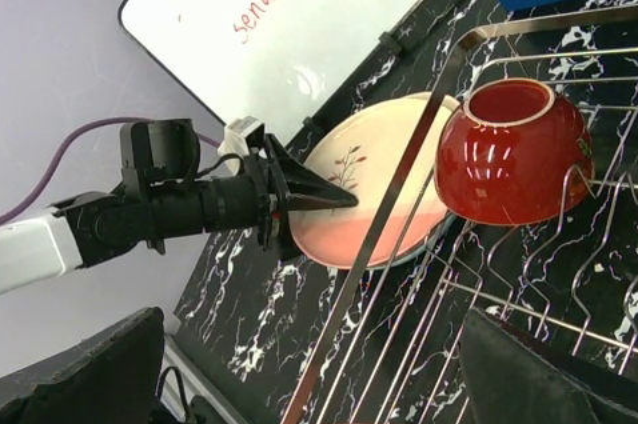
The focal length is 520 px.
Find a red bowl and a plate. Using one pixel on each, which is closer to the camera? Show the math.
Red bowl: pixel (510, 146), depth ≈ 34.4 cm
Plate: pixel (358, 155), depth ≈ 60.5 cm
Comparison: 34.4 < 60.5
Answer: red bowl
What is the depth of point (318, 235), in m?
0.57
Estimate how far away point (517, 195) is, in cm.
35.4
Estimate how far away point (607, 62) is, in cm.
43.9
